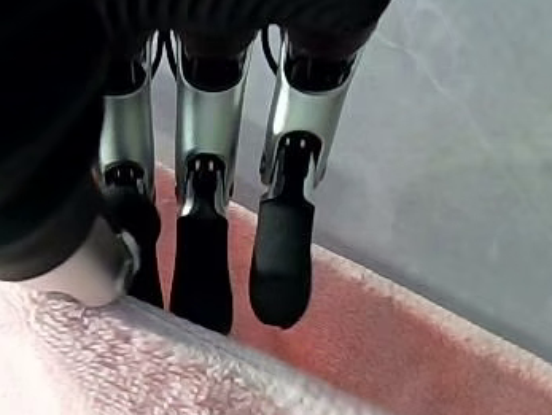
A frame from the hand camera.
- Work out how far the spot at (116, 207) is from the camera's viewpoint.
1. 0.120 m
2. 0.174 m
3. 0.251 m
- 1
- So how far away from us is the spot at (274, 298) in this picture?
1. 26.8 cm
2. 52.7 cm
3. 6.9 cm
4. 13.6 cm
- 4
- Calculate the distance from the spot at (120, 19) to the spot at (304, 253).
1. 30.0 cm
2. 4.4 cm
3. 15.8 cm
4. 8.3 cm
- 4
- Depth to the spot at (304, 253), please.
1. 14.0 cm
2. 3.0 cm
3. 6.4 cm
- 1
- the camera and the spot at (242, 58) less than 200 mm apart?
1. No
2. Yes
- 2
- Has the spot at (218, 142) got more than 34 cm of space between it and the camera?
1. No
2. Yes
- 1
